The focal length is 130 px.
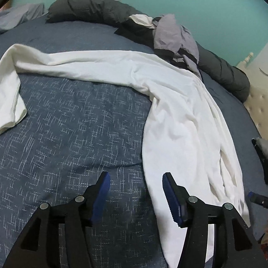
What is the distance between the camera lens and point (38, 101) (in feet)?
0.52

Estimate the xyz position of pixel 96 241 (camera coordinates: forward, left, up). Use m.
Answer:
(0.100, 0.044, -0.120)

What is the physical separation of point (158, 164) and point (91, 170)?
101 mm

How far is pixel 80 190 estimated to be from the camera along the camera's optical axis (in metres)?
0.13

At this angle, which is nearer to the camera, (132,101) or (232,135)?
(132,101)

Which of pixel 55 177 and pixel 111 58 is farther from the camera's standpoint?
pixel 111 58

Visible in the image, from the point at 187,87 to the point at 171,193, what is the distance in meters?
0.41

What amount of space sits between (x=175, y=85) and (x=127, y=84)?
16.8 cm

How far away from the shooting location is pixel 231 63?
3.099 feet

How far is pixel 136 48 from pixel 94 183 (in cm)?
53.0

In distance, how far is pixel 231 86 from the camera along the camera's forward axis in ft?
2.57

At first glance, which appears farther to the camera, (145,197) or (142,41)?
(142,41)

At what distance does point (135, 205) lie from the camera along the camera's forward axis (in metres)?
0.15

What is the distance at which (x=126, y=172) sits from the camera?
173 millimetres

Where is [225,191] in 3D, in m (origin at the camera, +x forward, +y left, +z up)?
(0.221, -0.218, -0.134)

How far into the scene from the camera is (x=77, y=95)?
0.20 metres

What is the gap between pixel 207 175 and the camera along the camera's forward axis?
20.8 cm
